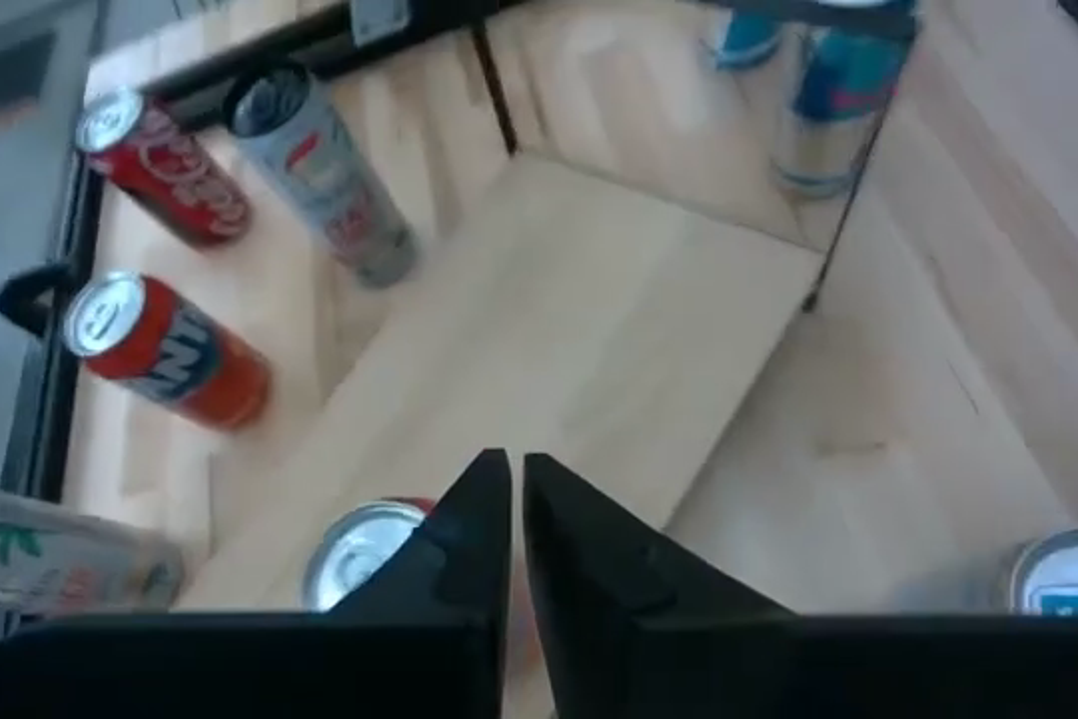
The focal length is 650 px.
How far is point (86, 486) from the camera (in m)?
0.470
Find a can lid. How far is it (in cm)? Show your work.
Location: (106, 308)
Opposite edges: (69, 349), (139, 278)
Span in the image = sqrt((139 - 69)^2 + (349 - 278)^2) = 100 px
Real span ≈ 5.5 cm
Distance from the camera = focal length * real span / span in the image = 650 * 5.5 / 100 = 35.8 cm
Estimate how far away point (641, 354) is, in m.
0.336
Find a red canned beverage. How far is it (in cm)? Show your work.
Location: (152, 158)
Opposite edges: (137, 201), (194, 137)
Span in the image = sqrt((194 - 137)^2 + (201 - 137)^2) = 86 px
Real span ≈ 6.1 cm
Distance from the camera = focal length * real span / span in the image = 650 * 6.1 / 86 = 46.1 cm
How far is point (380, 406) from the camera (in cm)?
37.0
